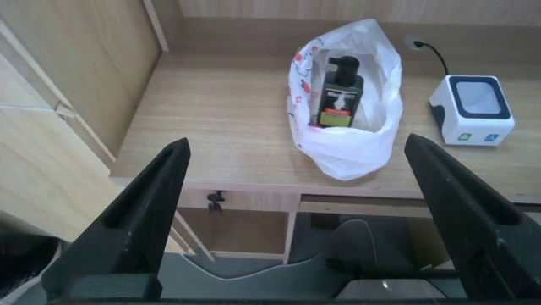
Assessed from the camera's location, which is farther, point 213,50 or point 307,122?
point 213,50

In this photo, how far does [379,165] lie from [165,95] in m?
0.41

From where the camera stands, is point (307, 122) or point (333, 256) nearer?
point (307, 122)

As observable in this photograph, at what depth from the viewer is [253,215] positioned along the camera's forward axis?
3.407 feet

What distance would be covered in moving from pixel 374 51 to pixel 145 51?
456 millimetres

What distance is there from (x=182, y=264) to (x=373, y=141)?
0.91 metres

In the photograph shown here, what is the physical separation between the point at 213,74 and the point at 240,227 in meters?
0.59

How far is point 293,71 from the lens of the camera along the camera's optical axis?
1.652 ft

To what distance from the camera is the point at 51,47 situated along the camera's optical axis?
363 millimetres

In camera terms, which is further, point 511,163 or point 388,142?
point 511,163

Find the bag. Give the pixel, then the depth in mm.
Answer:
(347,102), 446 mm

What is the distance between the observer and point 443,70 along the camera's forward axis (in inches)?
23.42

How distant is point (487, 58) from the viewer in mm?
618

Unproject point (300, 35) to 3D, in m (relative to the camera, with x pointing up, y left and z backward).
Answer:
(0.292, -0.078, -0.665)

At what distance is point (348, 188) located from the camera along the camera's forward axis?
0.44m

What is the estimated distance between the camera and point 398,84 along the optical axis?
507 millimetres

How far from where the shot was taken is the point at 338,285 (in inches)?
40.01

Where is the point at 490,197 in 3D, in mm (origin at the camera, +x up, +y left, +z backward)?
(-12, -71, -90)
